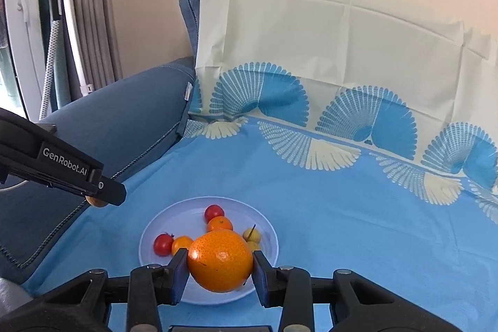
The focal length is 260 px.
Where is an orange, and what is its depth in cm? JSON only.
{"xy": [219, 257], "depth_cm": 11.6}
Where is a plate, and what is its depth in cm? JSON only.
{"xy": [184, 218], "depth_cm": 41.2}
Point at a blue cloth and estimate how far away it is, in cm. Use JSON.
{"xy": [439, 255], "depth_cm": 32.1}
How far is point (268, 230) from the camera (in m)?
0.38
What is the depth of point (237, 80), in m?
0.61
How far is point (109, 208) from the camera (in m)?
0.42
